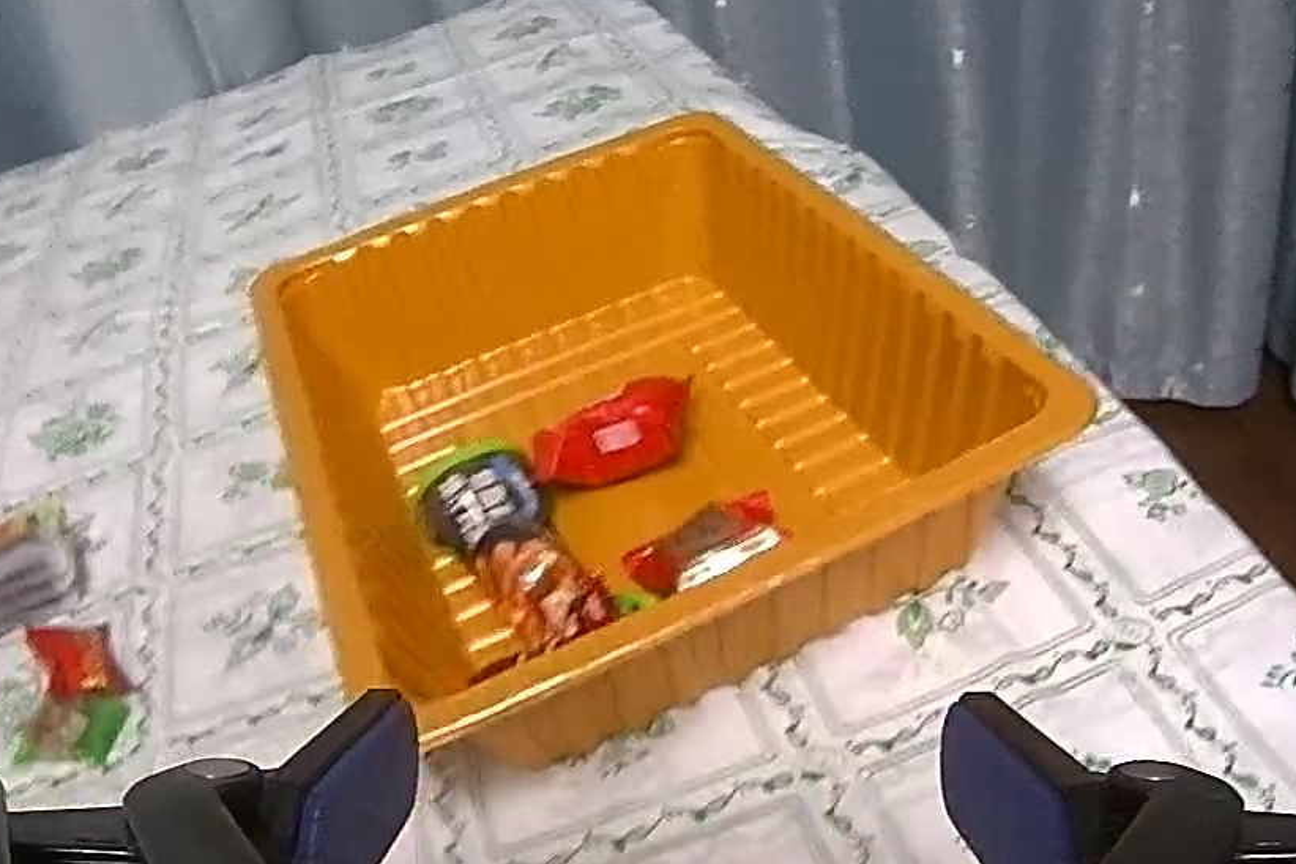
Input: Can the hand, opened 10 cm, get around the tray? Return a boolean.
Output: false
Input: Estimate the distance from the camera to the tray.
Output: The depth is 43.3 cm.
